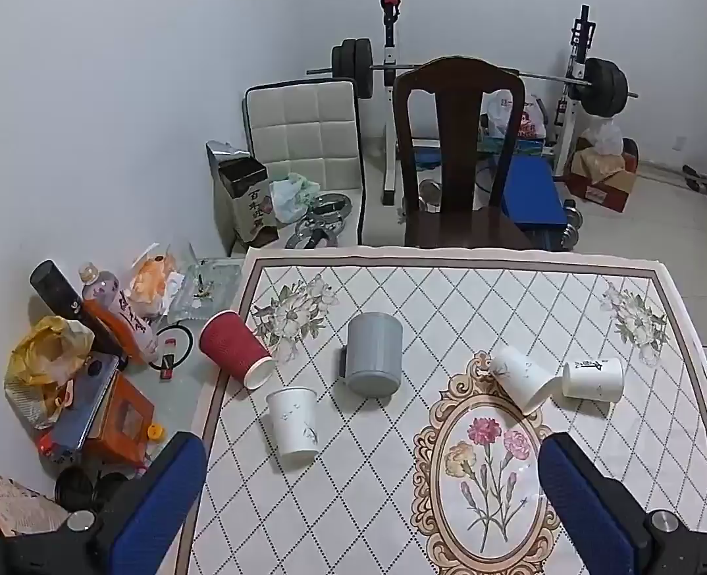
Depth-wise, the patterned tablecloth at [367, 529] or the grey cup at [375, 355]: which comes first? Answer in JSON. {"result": "patterned tablecloth"}
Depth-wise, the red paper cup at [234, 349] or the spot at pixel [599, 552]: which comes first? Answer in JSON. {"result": "spot at pixel [599, 552]"}
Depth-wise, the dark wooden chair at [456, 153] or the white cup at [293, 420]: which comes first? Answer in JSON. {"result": "white cup"}
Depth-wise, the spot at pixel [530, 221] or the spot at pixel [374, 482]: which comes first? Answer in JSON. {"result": "spot at pixel [374, 482]"}
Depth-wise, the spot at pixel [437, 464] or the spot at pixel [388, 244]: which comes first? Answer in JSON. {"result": "spot at pixel [437, 464]"}
